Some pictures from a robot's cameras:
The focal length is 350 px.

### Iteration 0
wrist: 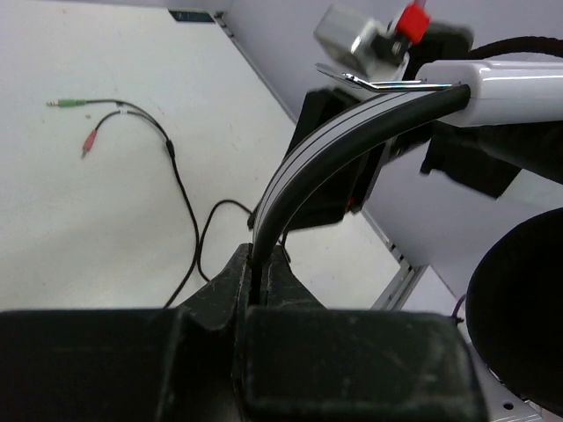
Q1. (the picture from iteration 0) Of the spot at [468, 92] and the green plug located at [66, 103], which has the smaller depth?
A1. The spot at [468, 92].


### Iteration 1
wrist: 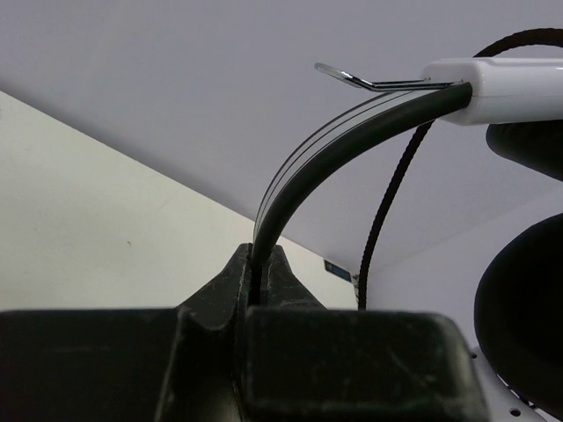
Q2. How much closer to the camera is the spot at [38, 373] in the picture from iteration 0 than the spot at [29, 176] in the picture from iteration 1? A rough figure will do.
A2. 449 mm.

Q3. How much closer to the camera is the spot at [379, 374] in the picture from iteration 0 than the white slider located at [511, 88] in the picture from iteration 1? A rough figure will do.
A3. 64 mm.

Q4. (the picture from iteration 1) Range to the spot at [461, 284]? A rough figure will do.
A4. Approx. 779 mm.

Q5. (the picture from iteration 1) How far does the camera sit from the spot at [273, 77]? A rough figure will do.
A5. Approx. 520 mm.

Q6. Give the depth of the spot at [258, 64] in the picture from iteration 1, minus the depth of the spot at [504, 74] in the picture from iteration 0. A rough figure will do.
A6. 409 mm.

